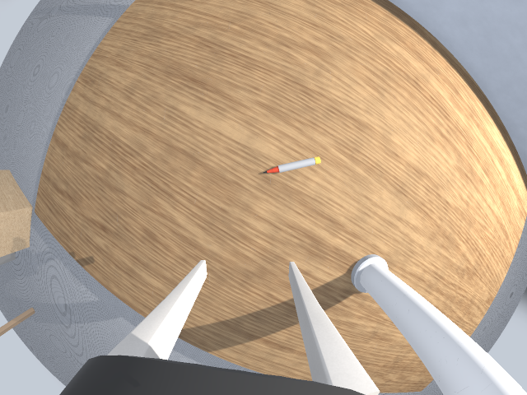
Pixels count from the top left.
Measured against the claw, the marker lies right.
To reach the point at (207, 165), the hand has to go left.
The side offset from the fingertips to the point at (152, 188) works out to 22.0 cm to the left.
